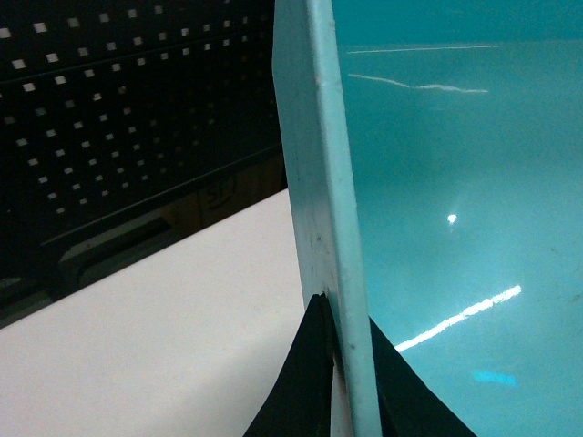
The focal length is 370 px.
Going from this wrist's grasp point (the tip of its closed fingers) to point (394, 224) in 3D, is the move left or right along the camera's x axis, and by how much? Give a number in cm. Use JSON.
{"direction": "right", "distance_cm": 3.5}

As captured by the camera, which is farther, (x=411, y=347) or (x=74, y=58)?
(x=74, y=58)

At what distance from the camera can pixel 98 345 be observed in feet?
1.132

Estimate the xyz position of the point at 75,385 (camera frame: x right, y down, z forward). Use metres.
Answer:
(-0.197, 0.139, 0.320)

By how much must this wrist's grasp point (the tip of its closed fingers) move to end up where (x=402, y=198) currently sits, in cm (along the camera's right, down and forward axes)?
(3.9, -3.6, 7.3)

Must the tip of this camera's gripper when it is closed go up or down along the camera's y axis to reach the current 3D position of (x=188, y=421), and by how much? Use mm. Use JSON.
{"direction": "down", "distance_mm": 143}

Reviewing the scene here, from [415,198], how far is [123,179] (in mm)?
572

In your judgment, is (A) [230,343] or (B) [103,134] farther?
(B) [103,134]

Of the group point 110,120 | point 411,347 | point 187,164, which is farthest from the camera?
point 187,164

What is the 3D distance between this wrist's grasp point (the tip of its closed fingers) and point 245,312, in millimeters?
293

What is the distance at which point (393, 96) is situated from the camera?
0.175 metres

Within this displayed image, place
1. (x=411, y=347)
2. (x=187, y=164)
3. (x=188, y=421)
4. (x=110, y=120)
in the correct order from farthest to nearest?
(x=187, y=164)
(x=110, y=120)
(x=188, y=421)
(x=411, y=347)

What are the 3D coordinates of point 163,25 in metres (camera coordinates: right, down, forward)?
(-0.188, -0.277, 0.503)

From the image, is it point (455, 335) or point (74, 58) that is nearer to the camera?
point (455, 335)

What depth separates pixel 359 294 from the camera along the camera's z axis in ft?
0.218

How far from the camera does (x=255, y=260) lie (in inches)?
17.01

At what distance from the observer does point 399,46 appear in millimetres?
175

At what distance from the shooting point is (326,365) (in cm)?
7.2

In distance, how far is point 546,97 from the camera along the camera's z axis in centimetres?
19.3

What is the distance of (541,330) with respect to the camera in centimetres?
17.4

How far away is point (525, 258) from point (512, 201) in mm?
29

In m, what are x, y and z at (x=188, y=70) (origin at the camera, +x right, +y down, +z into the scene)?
(-0.179, -0.250, 0.583)

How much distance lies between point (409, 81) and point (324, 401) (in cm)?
15.8

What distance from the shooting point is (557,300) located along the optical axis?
176mm

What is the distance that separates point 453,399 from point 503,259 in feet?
0.234

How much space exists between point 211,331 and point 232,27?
0.457 meters

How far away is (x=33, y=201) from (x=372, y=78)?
56.4 centimetres
